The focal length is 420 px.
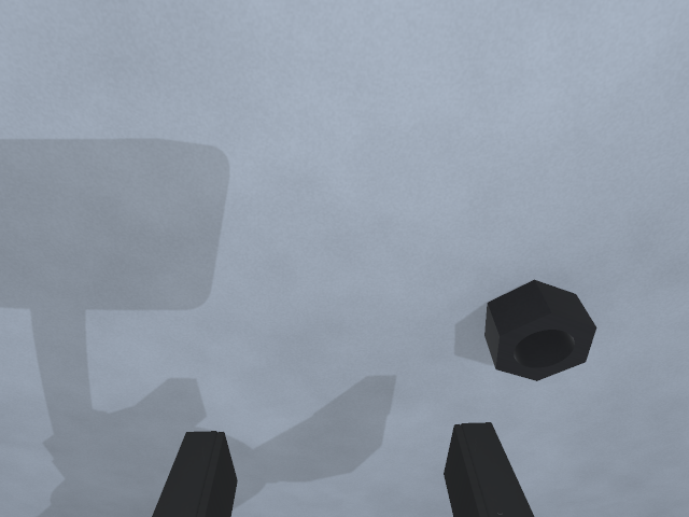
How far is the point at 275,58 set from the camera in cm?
8.6

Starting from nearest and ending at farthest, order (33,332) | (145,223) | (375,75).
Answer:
1. (375,75)
2. (145,223)
3. (33,332)

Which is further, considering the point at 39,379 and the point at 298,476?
the point at 298,476

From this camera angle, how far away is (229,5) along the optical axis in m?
0.081

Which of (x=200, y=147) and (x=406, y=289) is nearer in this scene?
(x=200, y=147)

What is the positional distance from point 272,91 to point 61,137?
51 mm

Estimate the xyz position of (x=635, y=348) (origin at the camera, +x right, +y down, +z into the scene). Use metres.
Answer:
(0.096, 0.030, 0.140)

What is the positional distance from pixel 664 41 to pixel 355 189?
69 millimetres

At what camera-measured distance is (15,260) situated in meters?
0.119

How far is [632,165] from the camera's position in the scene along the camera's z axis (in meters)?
0.100

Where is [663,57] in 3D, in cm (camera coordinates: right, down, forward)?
(6.4, -4.1, 8.6)

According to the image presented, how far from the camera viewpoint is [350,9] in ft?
0.266

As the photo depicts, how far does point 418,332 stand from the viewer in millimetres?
136

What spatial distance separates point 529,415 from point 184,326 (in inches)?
5.20

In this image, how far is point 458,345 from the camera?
14.0 cm

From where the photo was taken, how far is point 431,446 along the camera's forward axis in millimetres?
180

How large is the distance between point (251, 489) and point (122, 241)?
0.149m
